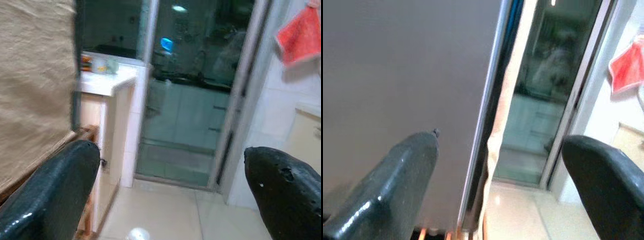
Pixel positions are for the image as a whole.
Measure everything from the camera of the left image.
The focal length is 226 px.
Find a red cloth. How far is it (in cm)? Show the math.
Pixel: (301, 36)
Endpoints: (295, 17), (306, 60)
Size in pixels = √((306 - 295)² + (60 - 17)²) = 44 px
True size ≈ 20.8 cm
Depth = focal length × true size / size in pixels = 226 × 20.8 / 44 = 106.8 cm
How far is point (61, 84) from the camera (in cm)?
54.4
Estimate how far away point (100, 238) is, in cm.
102.9
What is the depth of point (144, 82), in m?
1.228
